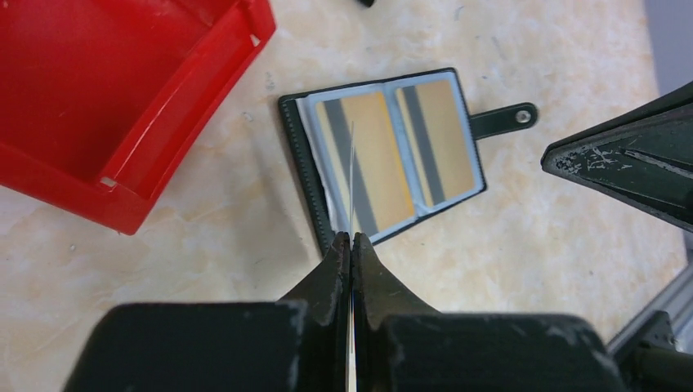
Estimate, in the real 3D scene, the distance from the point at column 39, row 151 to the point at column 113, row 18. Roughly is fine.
I'd say 7 centimeters.

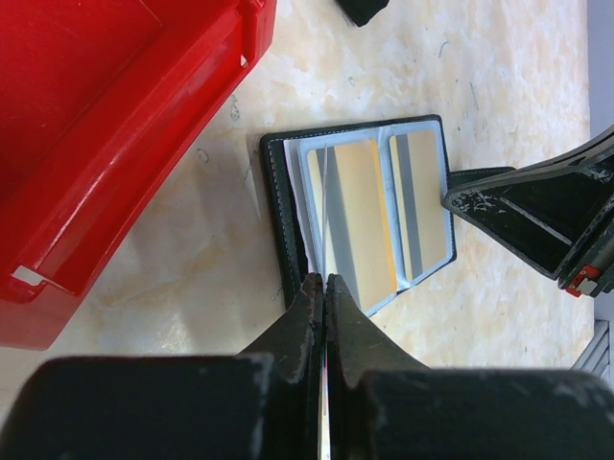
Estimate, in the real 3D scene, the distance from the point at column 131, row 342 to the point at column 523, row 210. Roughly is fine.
I'd say 21 centimeters.

